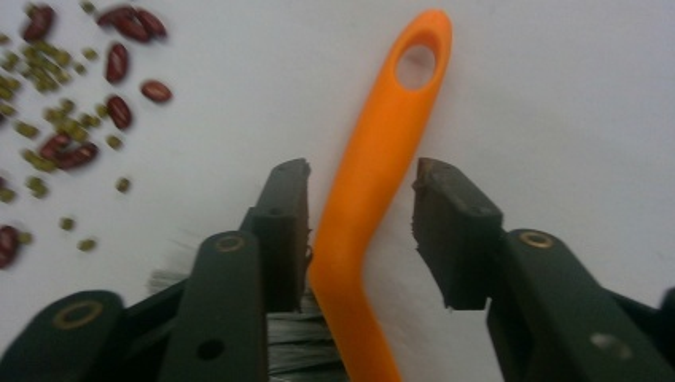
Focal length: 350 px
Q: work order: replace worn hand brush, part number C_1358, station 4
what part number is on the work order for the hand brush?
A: C_1358
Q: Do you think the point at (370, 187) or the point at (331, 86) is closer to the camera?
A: the point at (370, 187)
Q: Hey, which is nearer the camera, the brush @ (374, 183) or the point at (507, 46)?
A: the brush @ (374, 183)
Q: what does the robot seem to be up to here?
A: picking up a brush, maybe to sweep beans
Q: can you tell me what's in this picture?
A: a dark gripper is open around the orange handle of a brush with grey bristles, with red and green beans scattered on a white surface.
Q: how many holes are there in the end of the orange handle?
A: just one
